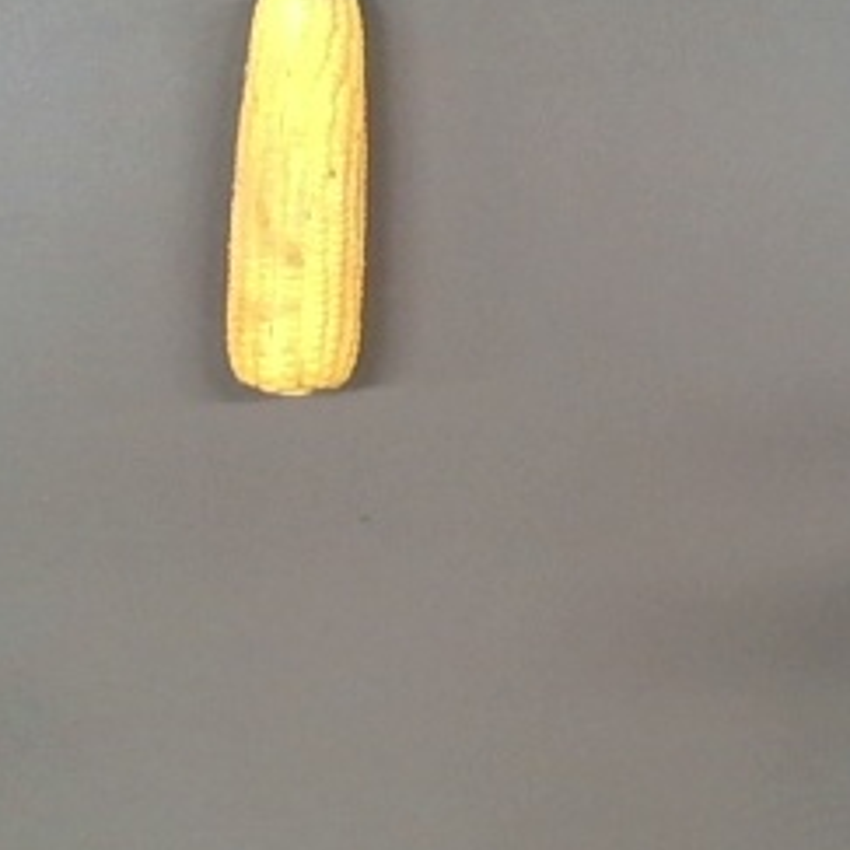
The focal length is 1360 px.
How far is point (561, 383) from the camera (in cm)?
55.8
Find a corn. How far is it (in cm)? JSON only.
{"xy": [302, 134], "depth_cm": 49.5}
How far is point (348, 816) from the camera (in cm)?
59.0
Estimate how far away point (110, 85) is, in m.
0.53
